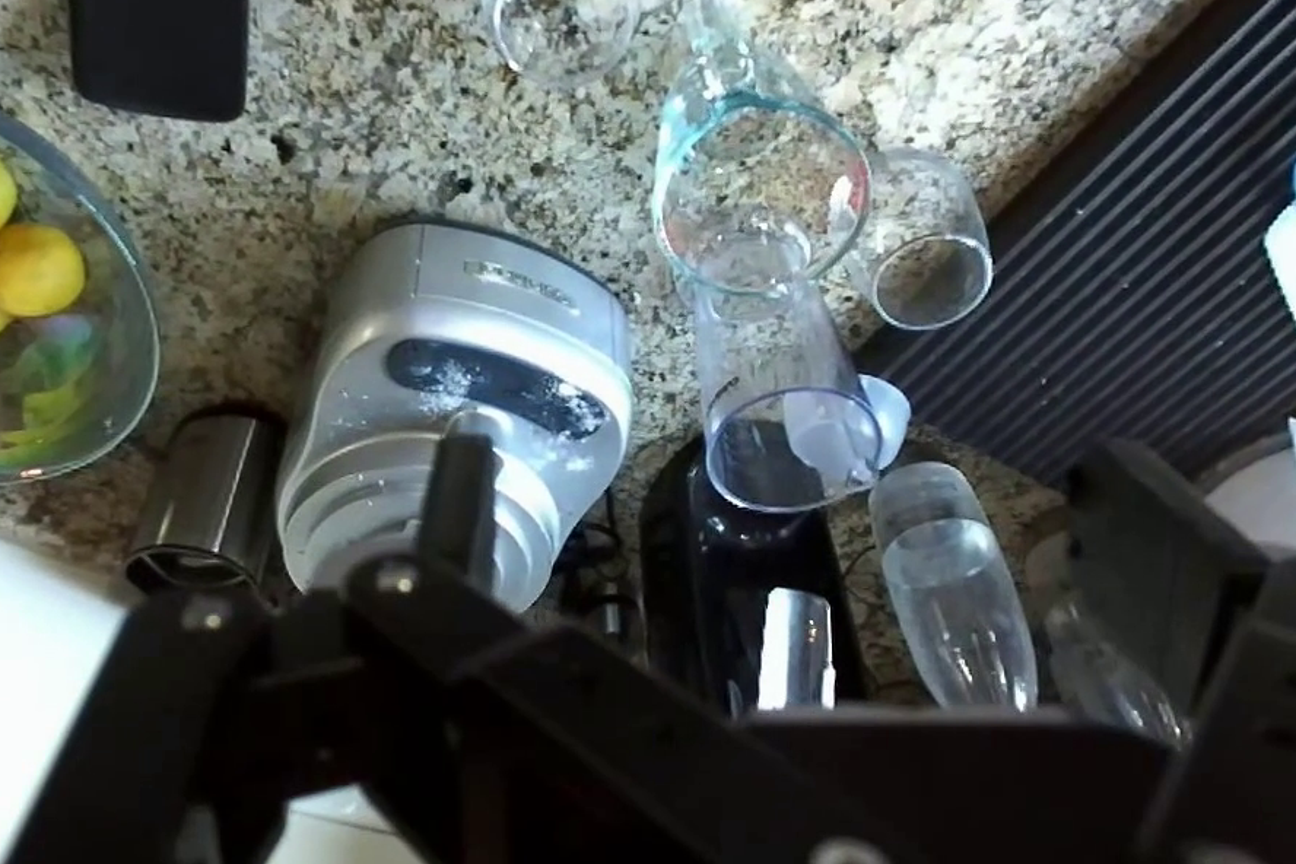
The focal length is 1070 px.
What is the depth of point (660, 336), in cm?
77.8
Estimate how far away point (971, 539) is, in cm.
79.5
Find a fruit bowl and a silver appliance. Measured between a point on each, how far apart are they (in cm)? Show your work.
Fruit bowl: at (2, 412), depth ≈ 66.2 cm
Silver appliance: at (475, 332), depth ≈ 61.2 cm
Offset across the image ≈ 30.1 cm
Depth offset = 66.2 − 61.2 = 5.0 cm
Distance = √(offset across the image² + depth offset²) = √(30.1² + 5.0²) = 30.5 cm
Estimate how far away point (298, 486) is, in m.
0.664
